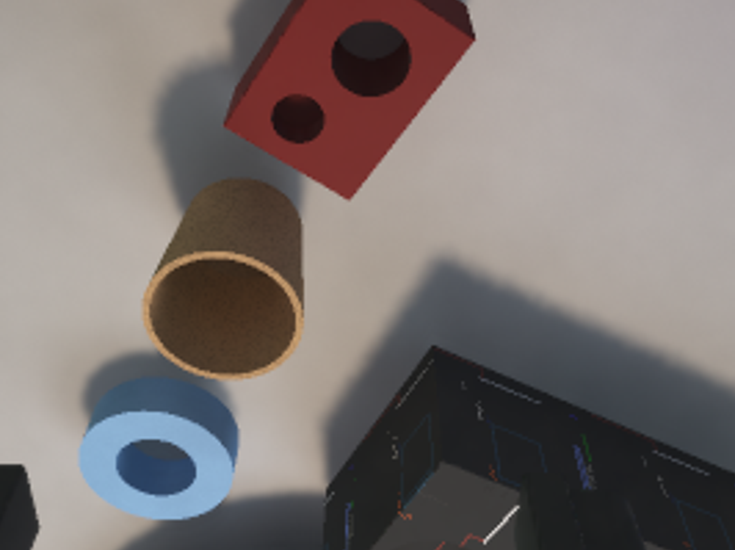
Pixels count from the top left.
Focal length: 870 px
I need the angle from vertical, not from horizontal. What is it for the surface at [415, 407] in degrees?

about 0°

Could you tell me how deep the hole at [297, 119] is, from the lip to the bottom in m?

about 0.012 m

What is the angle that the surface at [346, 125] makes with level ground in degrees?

about 0°

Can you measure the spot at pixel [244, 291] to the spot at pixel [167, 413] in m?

about 0.060 m

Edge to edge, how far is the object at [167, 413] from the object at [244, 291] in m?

about 0.054 m

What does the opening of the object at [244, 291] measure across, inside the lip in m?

about 0.044 m

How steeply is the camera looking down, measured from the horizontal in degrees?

about 55°

